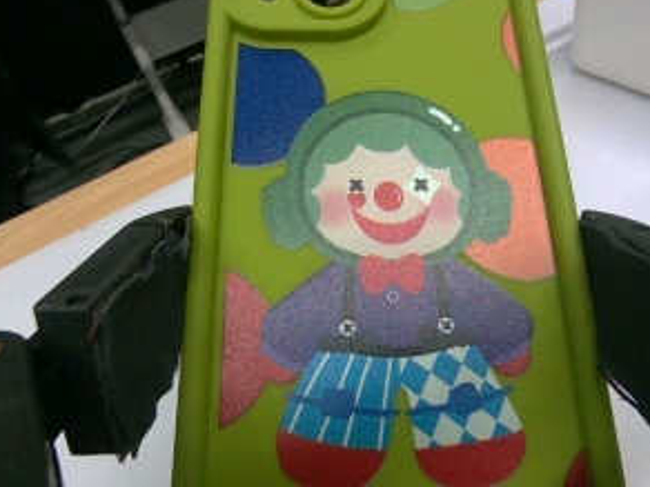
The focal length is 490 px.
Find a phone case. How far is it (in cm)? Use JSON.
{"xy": [388, 363], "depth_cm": 7.9}
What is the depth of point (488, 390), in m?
0.080
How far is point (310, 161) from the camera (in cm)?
9.1
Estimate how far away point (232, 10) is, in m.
0.098
